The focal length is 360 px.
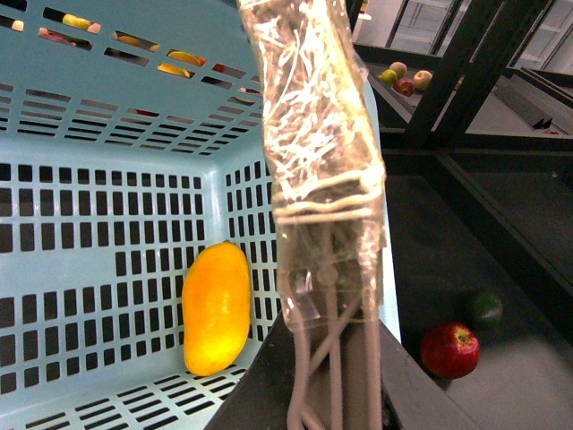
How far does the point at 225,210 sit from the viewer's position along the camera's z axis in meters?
0.37

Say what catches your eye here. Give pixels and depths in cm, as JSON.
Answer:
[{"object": "basket", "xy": [89, 224], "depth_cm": 30.2}, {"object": "mango", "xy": [216, 309], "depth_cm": 29.6}]

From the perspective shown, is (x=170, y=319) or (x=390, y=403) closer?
(x=390, y=403)

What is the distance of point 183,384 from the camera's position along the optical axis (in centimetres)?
29.1

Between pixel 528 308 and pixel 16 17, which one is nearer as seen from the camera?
pixel 16 17

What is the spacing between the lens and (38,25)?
16.2 cm

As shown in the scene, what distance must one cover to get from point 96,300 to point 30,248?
0.213 ft

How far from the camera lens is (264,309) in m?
0.32

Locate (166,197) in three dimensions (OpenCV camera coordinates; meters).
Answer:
(-0.120, -0.016, 0.348)

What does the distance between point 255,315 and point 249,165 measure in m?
0.14

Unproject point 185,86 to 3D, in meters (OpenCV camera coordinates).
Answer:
(-0.065, -0.080, 0.224)

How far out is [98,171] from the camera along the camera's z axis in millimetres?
319

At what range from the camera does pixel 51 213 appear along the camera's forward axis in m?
0.29

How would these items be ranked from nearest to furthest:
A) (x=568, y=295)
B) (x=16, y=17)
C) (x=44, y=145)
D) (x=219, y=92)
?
(x=16, y=17) < (x=219, y=92) < (x=44, y=145) < (x=568, y=295)

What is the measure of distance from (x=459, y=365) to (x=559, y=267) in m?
0.40

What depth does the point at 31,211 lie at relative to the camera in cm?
28.9

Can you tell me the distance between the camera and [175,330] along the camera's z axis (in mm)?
326
